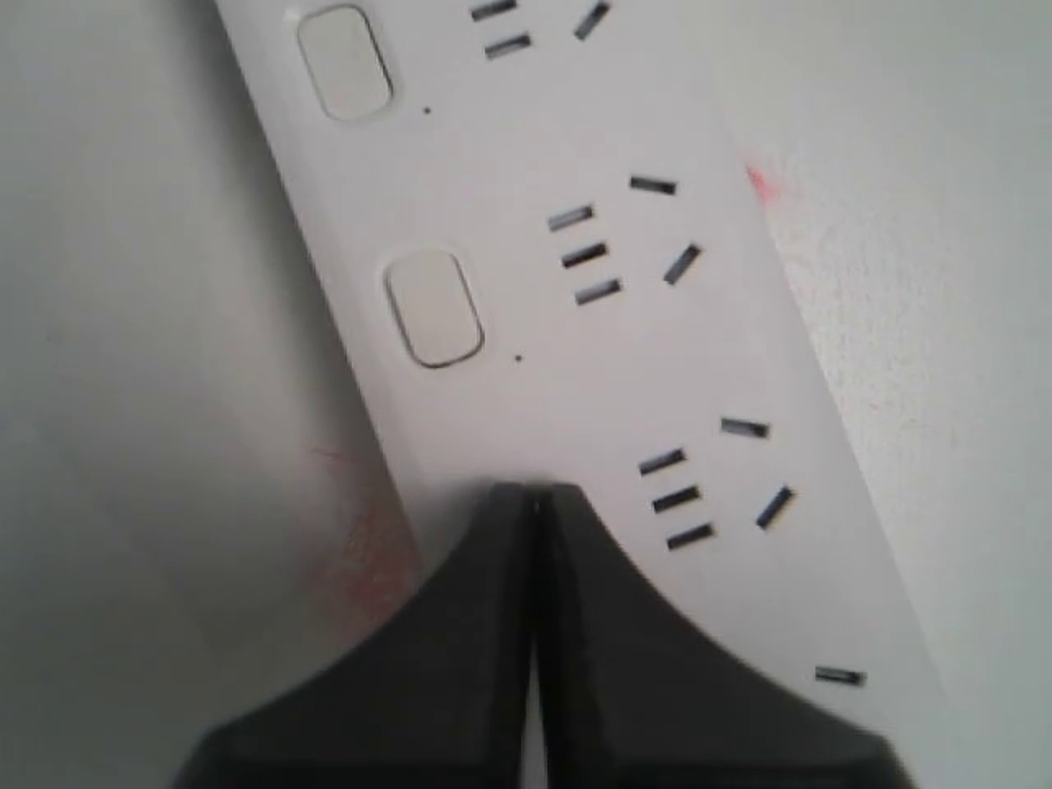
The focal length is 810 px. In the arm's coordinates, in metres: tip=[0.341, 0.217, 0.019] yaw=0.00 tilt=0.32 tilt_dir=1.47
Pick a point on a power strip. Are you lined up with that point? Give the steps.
Power strip: at (549, 270)
Spot straight below the gripper: (522, 529)
Offset right in the image ~ 0.002 m
Offset up in the image ~ 0.048 m
Image right, in the arm's axes = (cos(yaw), sin(yaw)) = (cos(0.00), sin(0.00)) = (1.000, 0.000)
Image up, in the arm's axes = (-sin(yaw), cos(yaw)) = (0.000, 1.000)
Move = offset right * image right + offset up * image up = 0.002 * (1.000, 0.000) + 0.048 * (0.000, 1.000) = (0.002, 0.048) m
Goal = tip + move = (0.341, 0.217) + (0.002, 0.048) = (0.343, 0.265) m
Length of the move = sqrt(0.002**2 + 0.048**2) = 0.048 m
Lined up (within 0.02 m)? 0.048 >= 0.02, so no
